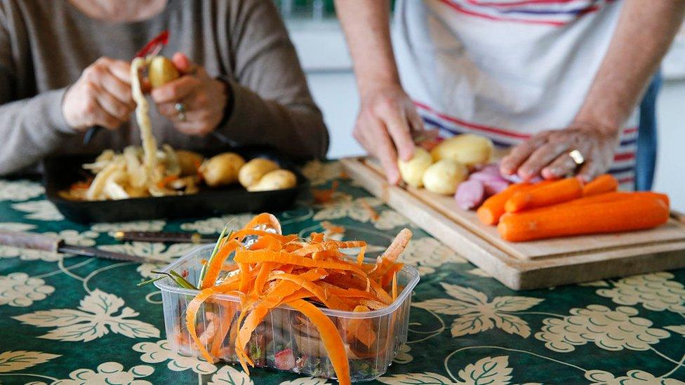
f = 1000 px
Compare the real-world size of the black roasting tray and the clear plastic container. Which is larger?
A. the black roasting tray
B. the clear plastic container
A
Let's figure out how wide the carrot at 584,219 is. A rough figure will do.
3 cm
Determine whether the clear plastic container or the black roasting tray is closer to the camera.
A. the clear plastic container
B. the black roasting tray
A
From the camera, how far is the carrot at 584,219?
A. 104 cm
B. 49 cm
A
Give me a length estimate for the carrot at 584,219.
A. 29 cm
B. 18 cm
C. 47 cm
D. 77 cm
B
